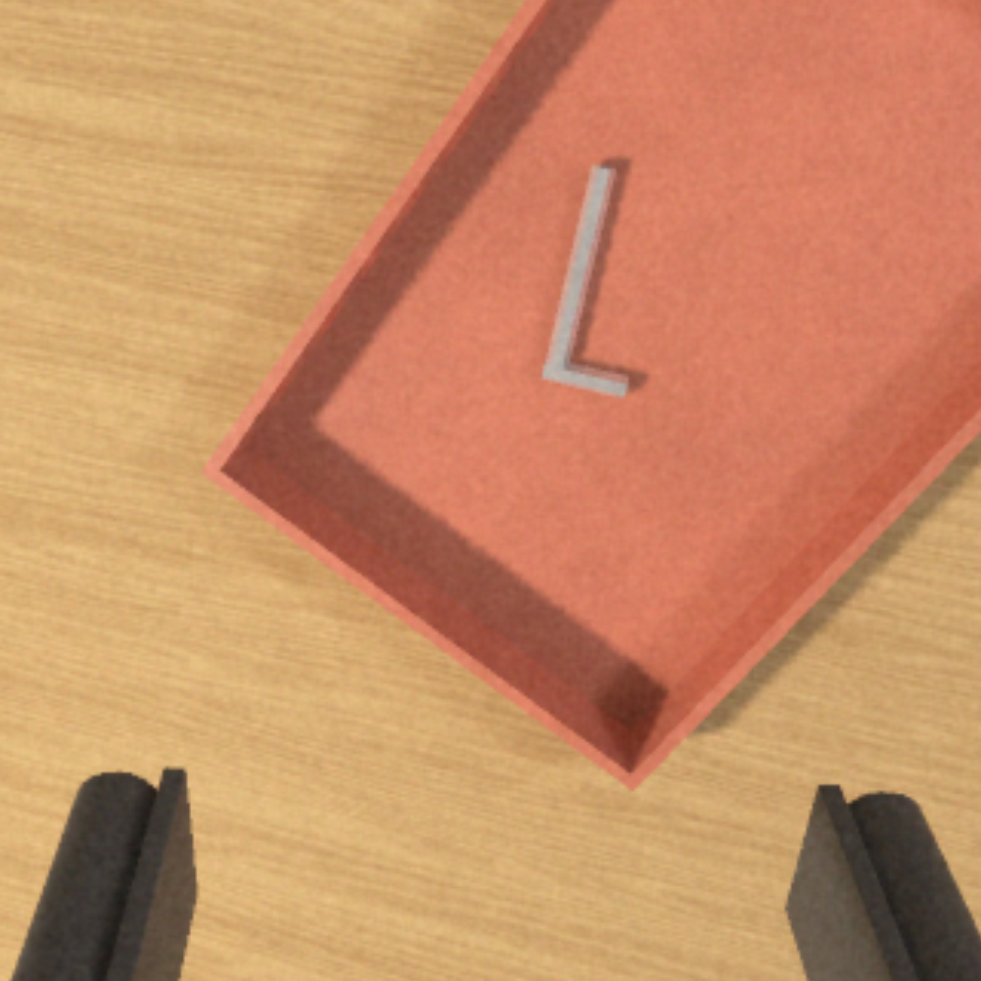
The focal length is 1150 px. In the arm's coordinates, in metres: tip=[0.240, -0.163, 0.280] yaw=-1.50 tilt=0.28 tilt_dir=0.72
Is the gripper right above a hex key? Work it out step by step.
Hex key: pixel (577, 295)
Going straight down, the gripper lands at: (591, 321)
Offset right in the picture ≈ -0.005 m
Offset up in the picture ≈ 0.010 m
Picture right, in the arm's axes = (cos(yaw), sin(yaw)) = (cos(-1.50), sin(-1.50)) = (0.071, -0.997)
Picture up, in the arm's axes = (-sin(yaw), cos(yaw)) = (0.997, 0.071)
Move = offset right · picture right + offset up · picture up = -0.005 · (0.071, -0.997) + 0.010 · (0.997, 0.071) = (0.010, 0.006) m
Goal = tip + move = (0.240, -0.163) + (0.010, 0.006) = (0.250, -0.157) m
Length of the move = √(0.010² + 0.006²) = 0.012 m
Lined up (within 0.02 m)? 0.012 < 0.02, so yes
